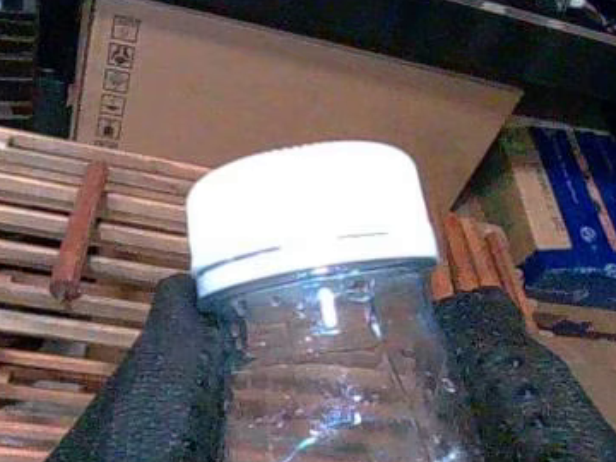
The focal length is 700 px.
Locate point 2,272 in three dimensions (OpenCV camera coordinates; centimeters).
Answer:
(-26.1, 3.6, 57.2)

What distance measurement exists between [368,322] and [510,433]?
0.019m

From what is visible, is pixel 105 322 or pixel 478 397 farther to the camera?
pixel 105 322

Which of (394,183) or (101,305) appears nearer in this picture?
(394,183)

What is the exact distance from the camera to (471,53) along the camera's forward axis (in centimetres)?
73.4

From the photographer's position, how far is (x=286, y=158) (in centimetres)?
8.1

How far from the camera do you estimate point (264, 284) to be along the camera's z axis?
0.251 feet

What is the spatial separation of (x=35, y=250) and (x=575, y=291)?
63.2 cm

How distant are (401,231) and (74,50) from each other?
0.746m

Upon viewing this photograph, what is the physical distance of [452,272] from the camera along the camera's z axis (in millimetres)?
695

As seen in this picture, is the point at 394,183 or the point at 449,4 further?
the point at 449,4

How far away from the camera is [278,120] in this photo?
29.98 inches

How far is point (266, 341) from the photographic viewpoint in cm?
7.9

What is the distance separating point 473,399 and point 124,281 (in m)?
0.535

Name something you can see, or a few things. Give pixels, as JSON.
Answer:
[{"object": "clear plastic bottle", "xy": [331, 421]}]

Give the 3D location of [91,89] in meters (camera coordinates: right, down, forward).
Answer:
(-0.224, -0.145, 0.704)

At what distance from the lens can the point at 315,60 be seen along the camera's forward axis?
725 mm

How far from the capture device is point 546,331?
0.917 m
